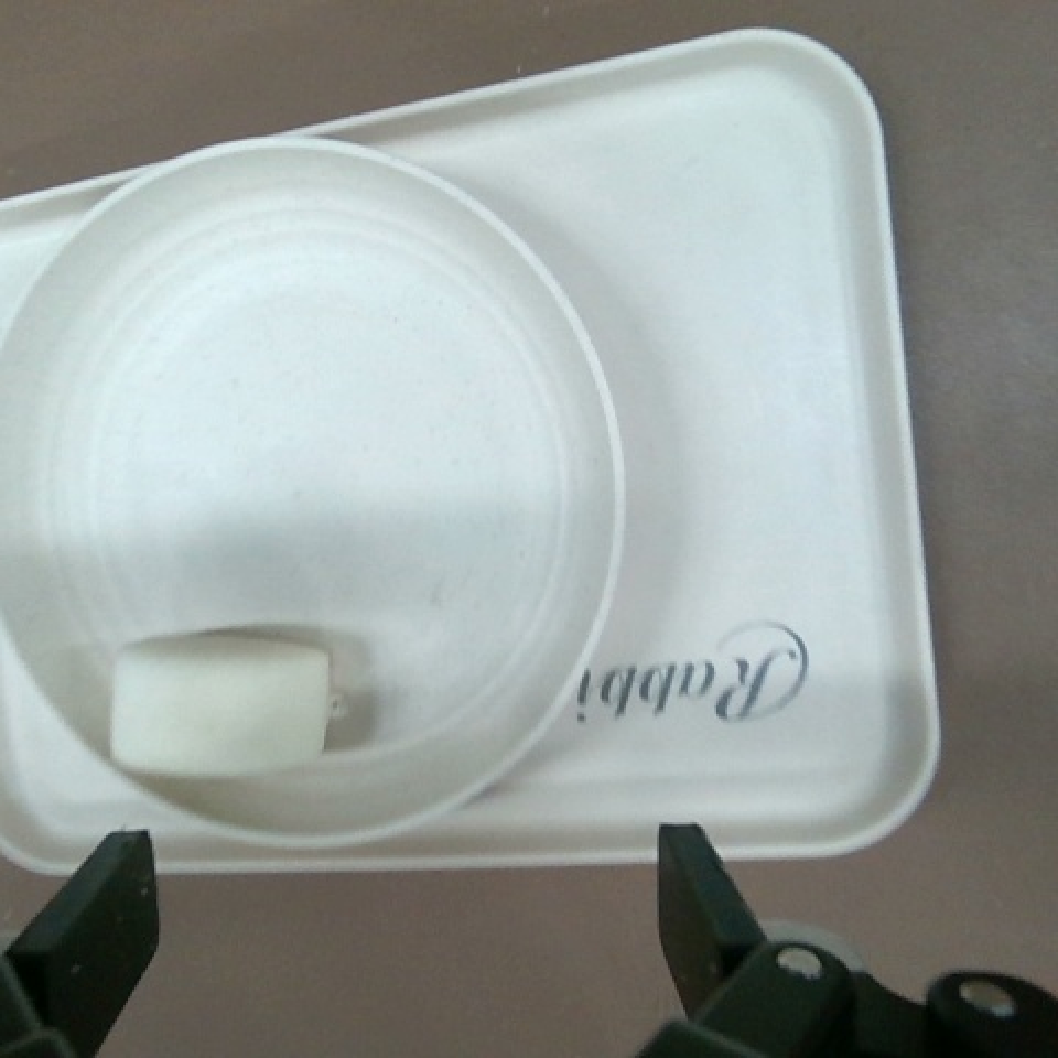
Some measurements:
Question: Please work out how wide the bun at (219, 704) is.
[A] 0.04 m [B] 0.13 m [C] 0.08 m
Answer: A

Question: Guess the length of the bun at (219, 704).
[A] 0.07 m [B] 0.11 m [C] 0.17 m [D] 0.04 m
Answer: A

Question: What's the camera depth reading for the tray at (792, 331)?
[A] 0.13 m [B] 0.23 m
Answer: B

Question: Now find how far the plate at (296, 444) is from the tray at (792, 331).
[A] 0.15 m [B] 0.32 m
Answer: A

